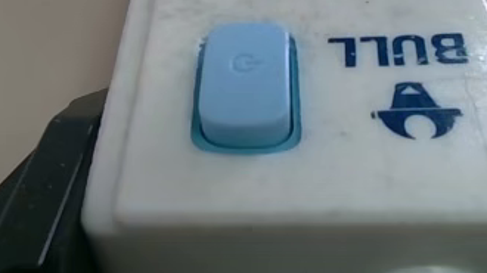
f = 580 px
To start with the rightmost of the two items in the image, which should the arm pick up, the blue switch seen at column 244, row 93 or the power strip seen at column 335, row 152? The power strip
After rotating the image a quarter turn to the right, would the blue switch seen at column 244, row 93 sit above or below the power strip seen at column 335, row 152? Above
